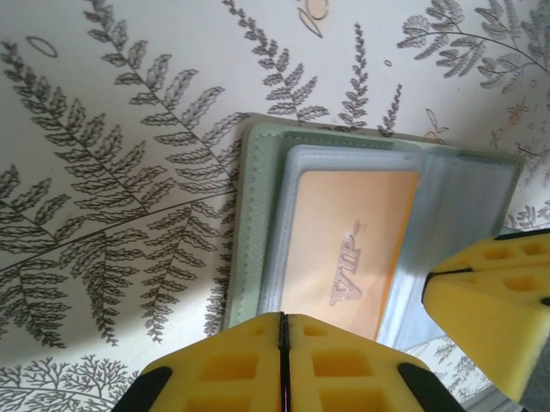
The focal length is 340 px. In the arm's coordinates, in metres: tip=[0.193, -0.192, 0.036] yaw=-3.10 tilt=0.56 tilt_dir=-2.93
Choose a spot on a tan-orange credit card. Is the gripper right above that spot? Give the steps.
Tan-orange credit card: pixel (352, 240)
Going straight down, the gripper lands at: (249, 290)
Gap right in the image ≈ 0.039 m
Gap up in the image ≈ 0.010 m
Image right, in the arm's axes = (cos(yaw), sin(yaw)) = (cos(-3.10), sin(-3.10)) = (-0.999, -0.042)
Image up, in the arm's axes = (-sin(yaw), cos(yaw)) = (0.042, -0.999)
Move = gap right × image right + gap up × image up = 0.039 × (-0.999, -0.042) + 0.010 × (0.042, -0.999) = (-0.039, -0.012) m
New position = tip + move = (0.193, -0.192) + (-0.039, -0.012) = (0.154, -0.204) m
Distance to move = √((-0.039)² + (-0.012)²) = 0.041 m
Lined up (within 0.02 m)? 0.041 ≥ 0.02, so no
